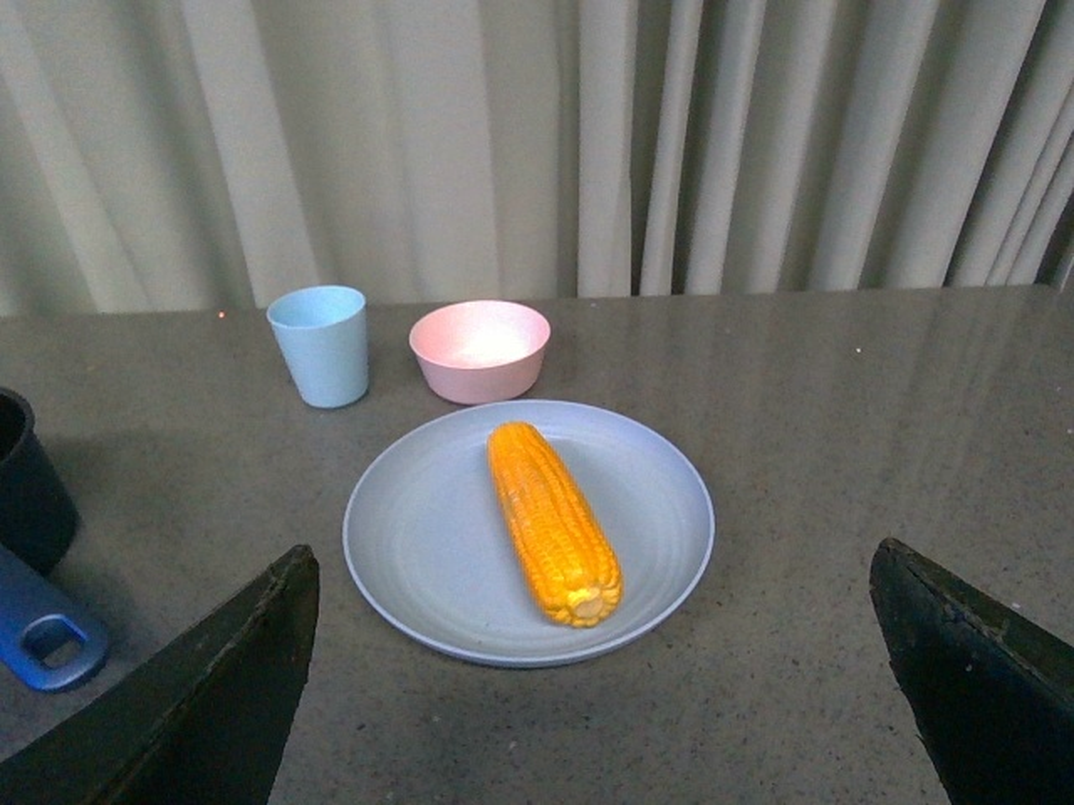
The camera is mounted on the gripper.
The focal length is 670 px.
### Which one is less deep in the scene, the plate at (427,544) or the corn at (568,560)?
corn

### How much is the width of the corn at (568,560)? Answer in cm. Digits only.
4.7

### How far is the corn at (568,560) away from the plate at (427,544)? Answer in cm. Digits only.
10.8

